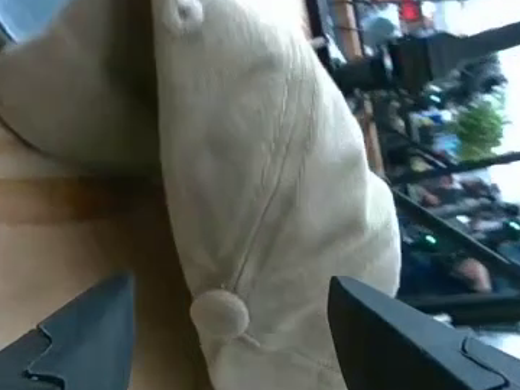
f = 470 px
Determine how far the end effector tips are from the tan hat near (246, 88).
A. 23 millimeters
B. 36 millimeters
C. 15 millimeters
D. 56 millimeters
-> D. 56 millimeters
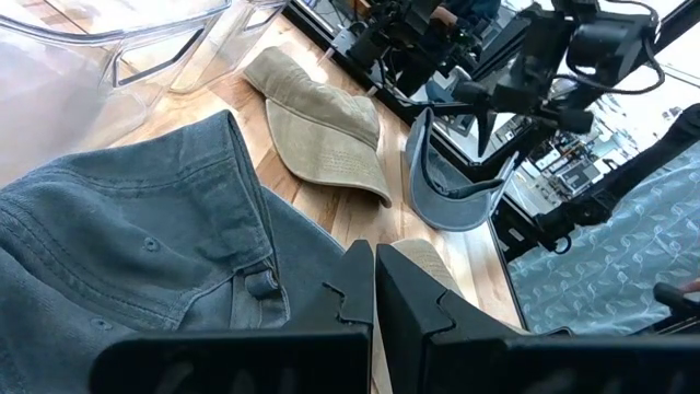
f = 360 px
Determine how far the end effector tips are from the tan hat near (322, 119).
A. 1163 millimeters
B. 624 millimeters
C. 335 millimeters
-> C. 335 millimeters
